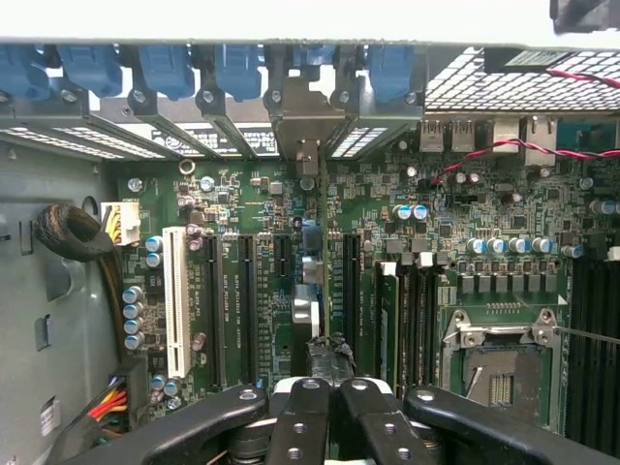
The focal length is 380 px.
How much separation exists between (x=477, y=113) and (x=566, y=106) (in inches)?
1.60

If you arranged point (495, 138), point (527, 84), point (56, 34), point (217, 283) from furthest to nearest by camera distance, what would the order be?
point (217, 283)
point (495, 138)
point (527, 84)
point (56, 34)

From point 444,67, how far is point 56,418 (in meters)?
0.220

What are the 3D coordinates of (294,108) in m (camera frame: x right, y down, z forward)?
(-0.004, -0.038, 0.113)

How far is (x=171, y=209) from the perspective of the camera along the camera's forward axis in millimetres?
223

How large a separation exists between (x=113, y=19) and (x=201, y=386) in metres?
0.209

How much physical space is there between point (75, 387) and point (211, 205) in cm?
11.6

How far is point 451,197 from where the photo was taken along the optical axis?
227mm

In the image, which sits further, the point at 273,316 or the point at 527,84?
the point at 273,316

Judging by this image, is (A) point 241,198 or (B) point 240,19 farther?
(A) point 241,198

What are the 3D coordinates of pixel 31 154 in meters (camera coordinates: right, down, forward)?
(-0.117, -0.035, 0.159)

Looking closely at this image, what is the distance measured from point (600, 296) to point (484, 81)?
6.89 inches

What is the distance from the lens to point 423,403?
0.321 ft

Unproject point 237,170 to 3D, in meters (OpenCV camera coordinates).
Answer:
(-0.042, -0.039, 0.223)

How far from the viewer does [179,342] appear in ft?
0.709

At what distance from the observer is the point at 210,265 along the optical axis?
221 millimetres

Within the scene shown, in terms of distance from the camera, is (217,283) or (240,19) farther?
(217,283)

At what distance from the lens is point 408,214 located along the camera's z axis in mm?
221

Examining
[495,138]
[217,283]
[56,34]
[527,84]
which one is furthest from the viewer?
[217,283]

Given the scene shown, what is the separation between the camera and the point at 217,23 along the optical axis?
73mm

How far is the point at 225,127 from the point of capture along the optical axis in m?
0.136

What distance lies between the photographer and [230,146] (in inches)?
8.75

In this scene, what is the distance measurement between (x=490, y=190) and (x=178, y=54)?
0.195m
